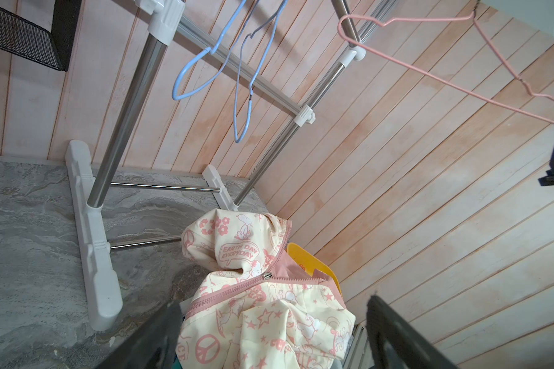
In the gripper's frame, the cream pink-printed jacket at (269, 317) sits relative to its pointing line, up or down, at 6 inches down.
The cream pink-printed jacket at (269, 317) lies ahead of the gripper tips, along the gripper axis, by 4 inches.
